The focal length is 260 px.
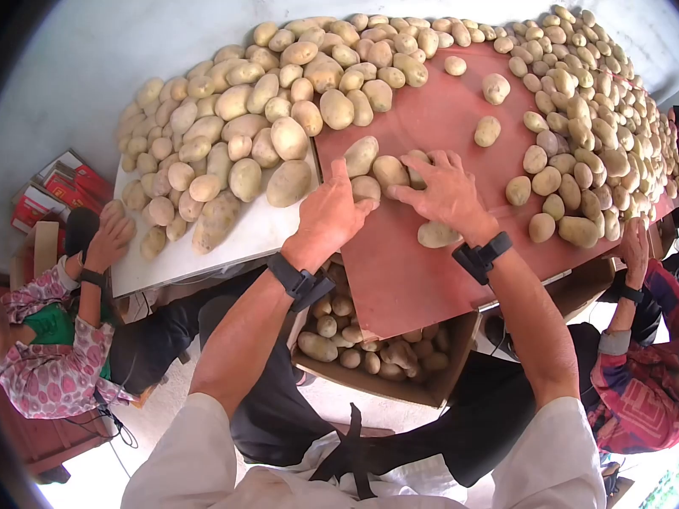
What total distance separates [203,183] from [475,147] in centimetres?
50.3

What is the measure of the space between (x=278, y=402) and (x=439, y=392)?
0.412m

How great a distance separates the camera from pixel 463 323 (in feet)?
1.922

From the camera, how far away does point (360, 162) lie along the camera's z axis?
1.295 feet

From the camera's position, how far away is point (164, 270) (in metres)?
0.452

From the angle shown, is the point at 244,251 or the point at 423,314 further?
the point at 244,251

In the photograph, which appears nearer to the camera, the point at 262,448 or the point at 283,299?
the point at 283,299

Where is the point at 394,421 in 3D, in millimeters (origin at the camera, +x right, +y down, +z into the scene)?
(177, 573, 745)

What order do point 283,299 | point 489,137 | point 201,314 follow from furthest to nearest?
point 489,137, point 201,314, point 283,299

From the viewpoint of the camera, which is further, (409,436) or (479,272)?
(409,436)

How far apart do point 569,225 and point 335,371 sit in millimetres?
626

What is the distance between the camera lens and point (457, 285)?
410 millimetres

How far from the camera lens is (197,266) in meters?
0.455

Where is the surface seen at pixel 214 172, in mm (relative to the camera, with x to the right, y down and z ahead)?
(-233, -151, 427)

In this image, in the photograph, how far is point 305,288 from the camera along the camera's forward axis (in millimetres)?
305

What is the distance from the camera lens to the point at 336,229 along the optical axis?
1.037ft

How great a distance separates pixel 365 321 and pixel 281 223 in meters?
0.223

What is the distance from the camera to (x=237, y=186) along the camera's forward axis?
410 millimetres

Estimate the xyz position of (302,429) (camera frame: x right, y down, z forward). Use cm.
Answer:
(-6.9, 28.9, 35.8)

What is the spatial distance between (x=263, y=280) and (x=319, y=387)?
2.080 ft

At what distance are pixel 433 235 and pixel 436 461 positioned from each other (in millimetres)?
390

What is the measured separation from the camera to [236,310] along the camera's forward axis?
292mm

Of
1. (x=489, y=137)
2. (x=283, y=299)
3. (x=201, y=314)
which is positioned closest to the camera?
(x=283, y=299)
